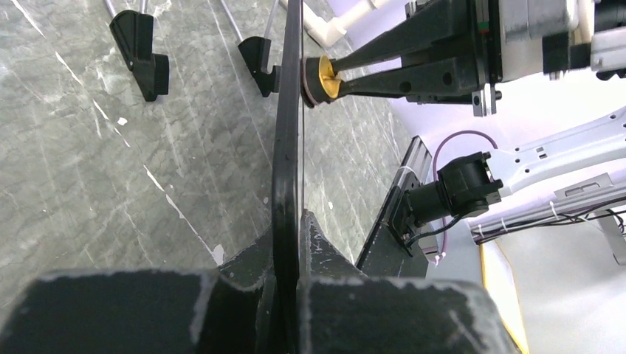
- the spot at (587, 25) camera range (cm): 12.7
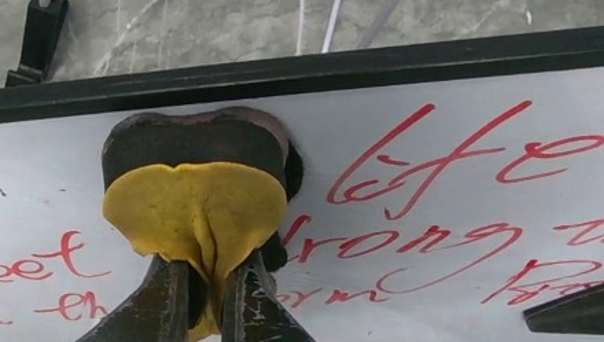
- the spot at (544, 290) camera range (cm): 20.7
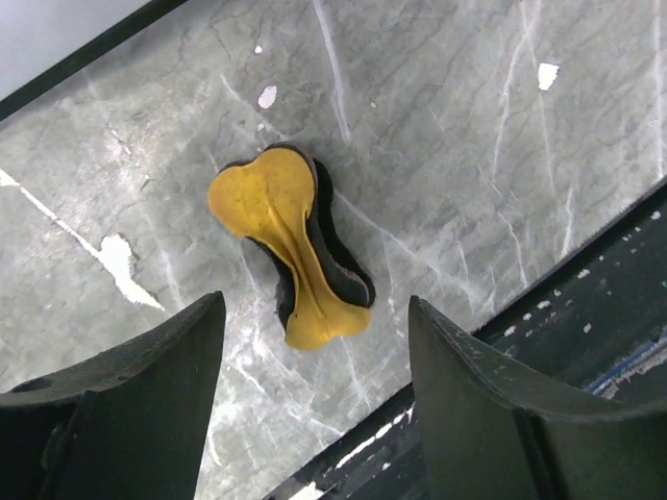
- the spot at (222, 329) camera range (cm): 14.3
